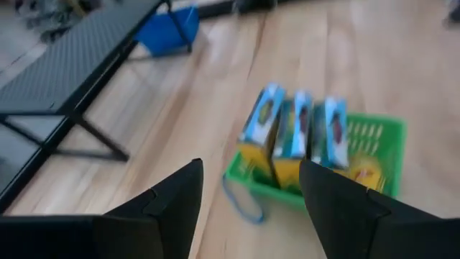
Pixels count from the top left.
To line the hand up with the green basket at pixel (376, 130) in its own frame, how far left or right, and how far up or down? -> 14.0 centimeters right / 2.6 centimeters down
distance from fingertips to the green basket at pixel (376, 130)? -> 19.4 centimeters
